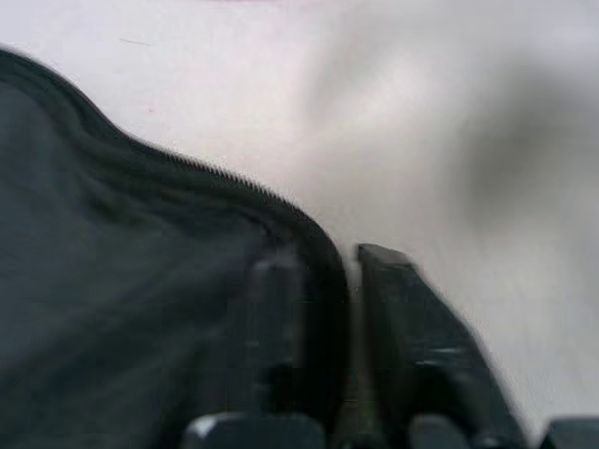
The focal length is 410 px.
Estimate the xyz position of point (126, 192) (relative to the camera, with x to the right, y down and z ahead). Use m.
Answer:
(-0.051, -0.009, 0.118)

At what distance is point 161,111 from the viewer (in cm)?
14.5

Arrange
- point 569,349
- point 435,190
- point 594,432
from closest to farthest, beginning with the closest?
point 594,432, point 569,349, point 435,190

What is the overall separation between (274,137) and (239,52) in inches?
1.95

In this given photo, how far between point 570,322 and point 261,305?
0.079 meters

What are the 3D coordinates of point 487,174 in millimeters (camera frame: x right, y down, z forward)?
(58, -16, 126)

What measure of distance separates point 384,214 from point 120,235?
0.249ft

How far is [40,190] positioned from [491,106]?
152 millimetres

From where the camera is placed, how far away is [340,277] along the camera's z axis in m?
0.100

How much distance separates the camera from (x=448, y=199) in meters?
0.121

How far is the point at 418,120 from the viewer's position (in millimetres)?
139

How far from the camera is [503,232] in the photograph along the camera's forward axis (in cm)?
11.4

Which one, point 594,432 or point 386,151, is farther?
point 386,151

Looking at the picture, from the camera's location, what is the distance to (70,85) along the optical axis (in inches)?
5.61

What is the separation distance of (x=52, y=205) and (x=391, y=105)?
11.5 cm

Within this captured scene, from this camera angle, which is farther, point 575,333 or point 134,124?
point 134,124

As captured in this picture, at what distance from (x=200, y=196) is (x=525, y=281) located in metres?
0.090

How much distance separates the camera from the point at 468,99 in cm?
14.3

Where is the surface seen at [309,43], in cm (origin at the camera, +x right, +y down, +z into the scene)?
(0.4, -7.3, 16.1)

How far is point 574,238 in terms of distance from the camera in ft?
0.368

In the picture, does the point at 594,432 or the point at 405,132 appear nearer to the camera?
the point at 594,432

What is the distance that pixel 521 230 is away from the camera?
0.114m

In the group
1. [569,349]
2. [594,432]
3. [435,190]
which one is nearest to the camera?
[594,432]
